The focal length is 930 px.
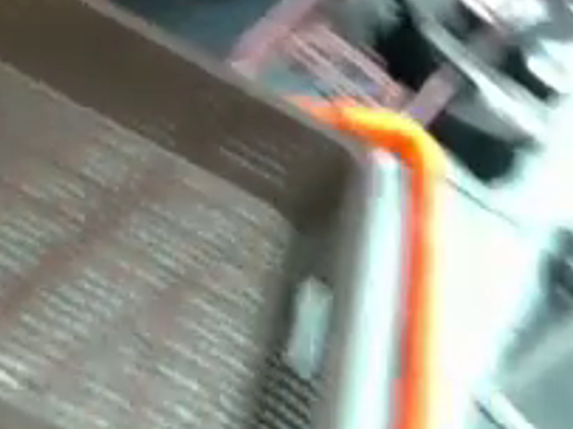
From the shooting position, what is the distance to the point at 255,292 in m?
0.662

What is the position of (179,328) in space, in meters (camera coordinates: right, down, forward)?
(-0.071, 0.072, 0.605)

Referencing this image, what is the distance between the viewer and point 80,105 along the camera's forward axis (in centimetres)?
68.6

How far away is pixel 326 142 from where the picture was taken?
699 millimetres

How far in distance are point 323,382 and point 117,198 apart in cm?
21.5

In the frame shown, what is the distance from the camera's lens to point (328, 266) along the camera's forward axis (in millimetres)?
618

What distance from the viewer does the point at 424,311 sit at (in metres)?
0.560

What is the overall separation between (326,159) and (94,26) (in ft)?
0.643

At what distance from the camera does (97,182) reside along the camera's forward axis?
648 mm

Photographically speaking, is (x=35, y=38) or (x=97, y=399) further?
(x=35, y=38)

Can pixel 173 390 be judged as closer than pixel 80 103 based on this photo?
Yes

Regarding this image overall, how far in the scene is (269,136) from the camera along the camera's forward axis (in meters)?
0.700

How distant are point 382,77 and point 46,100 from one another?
5.101 feet

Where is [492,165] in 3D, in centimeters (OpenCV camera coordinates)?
(52.6, -13.2, 244.7)

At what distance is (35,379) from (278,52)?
1.505 metres

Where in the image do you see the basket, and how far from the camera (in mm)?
(125, 221), 640 mm

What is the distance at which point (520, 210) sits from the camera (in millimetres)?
2487
